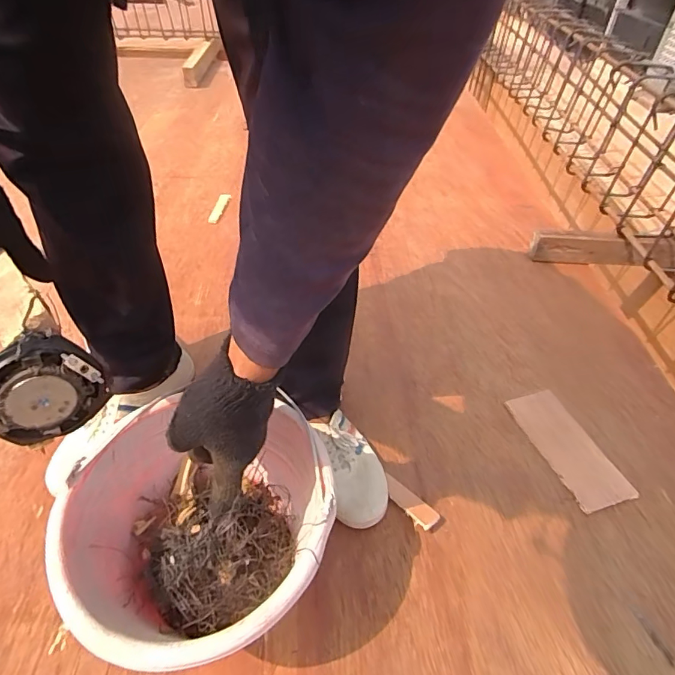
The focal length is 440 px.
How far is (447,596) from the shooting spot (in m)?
0.50

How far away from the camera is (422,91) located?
0.634ft

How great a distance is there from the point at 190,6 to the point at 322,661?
2.56m

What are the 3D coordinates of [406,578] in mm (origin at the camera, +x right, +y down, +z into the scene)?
(80, 280, 516)

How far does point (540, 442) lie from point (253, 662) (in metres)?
0.47

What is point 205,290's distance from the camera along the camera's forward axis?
2.892 feet

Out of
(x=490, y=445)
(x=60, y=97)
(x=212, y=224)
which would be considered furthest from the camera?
(x=212, y=224)

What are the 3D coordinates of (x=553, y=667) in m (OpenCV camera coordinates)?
(0.225, 0.345, 0.464)

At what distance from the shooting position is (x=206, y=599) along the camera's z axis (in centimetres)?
42.3

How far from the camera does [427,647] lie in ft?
1.54

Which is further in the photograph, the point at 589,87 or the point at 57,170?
the point at 589,87

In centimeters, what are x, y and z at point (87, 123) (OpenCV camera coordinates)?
(-23.9, -20.5, 42.5)

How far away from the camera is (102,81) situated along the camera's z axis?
1.389 feet

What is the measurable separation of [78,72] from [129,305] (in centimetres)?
24.8

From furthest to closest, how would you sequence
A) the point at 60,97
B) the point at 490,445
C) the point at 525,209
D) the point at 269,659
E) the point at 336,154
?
the point at 525,209
the point at 490,445
the point at 269,659
the point at 60,97
the point at 336,154

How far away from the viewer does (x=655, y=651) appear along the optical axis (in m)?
0.49

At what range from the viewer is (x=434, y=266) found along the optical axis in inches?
37.83

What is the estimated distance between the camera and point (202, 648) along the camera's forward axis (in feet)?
1.06

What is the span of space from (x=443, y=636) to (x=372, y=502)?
0.15m

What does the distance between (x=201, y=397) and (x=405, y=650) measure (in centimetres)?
35.7

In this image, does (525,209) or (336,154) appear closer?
(336,154)

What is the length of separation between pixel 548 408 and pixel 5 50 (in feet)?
2.54

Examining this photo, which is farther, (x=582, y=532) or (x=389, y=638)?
(x=582, y=532)
